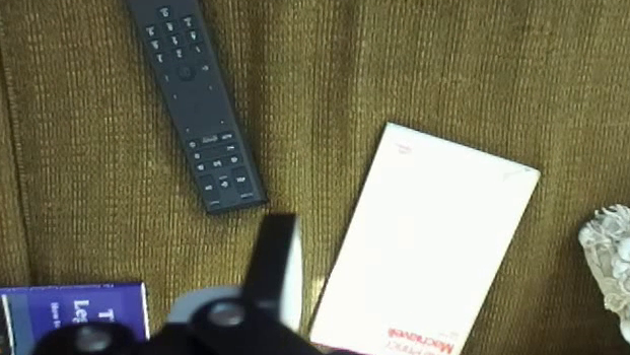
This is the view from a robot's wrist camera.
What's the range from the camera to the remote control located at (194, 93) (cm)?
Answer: About 51.7 centimetres.
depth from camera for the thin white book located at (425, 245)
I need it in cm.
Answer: I'd estimate 57.8 centimetres.
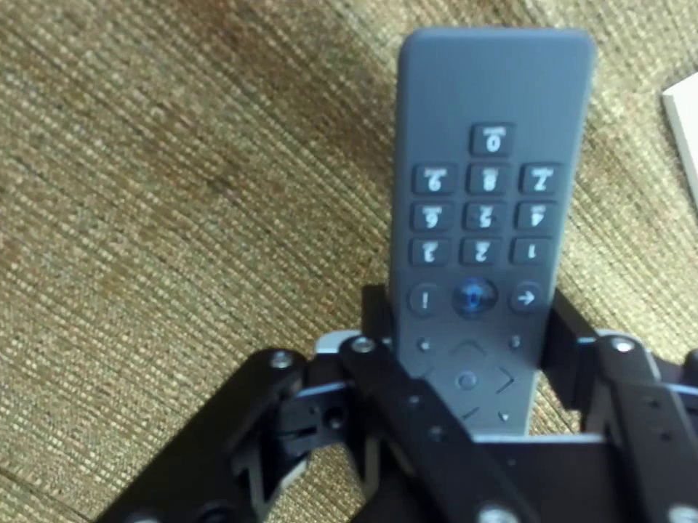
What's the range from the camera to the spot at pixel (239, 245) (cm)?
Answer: About 18.4 centimetres.
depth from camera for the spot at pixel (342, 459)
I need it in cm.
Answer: I'd estimate 21.0 centimetres.
